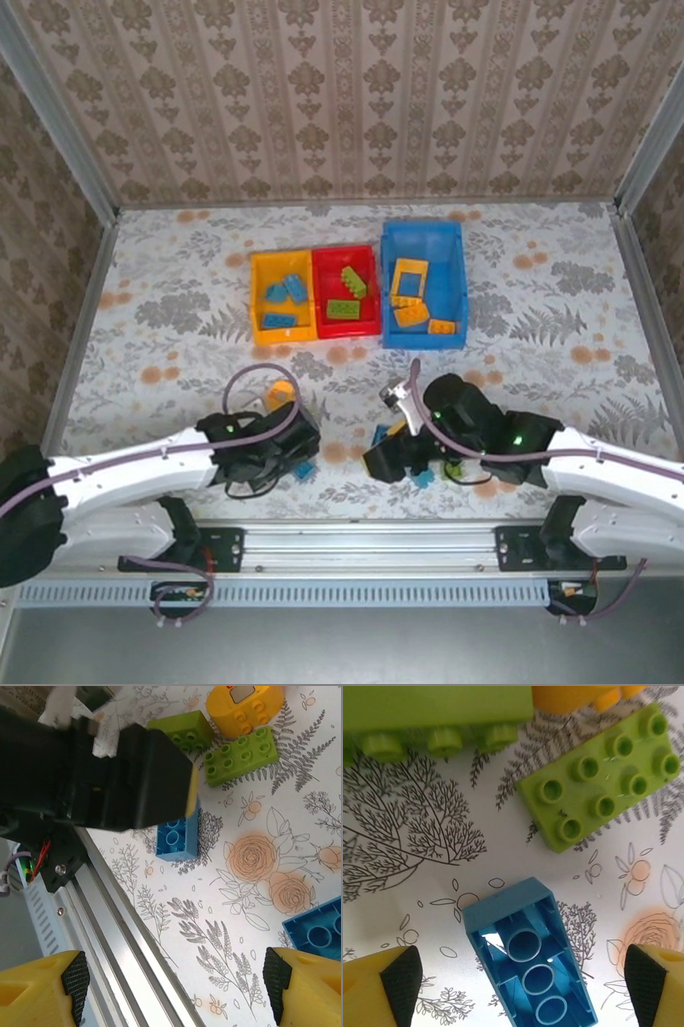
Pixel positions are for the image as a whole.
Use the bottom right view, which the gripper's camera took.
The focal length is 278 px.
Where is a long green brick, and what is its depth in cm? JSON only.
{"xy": [408, 718], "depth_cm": 6.5}
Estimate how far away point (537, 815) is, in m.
0.100
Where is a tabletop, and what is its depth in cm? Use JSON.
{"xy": [380, 870], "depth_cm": 10.0}
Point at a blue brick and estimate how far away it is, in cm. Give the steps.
Position in the image: (529, 963)
Edges: (488, 978), (571, 948)
Apparent size = sqrt((571 - 488)^2 + (978 - 948)^2) = 88 px
True size: about 3.1 cm
Depth = focal length * true size / apparent size = 278 * 3.1 / 88 = 9.8 cm
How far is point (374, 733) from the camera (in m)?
0.065
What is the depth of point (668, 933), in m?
0.145
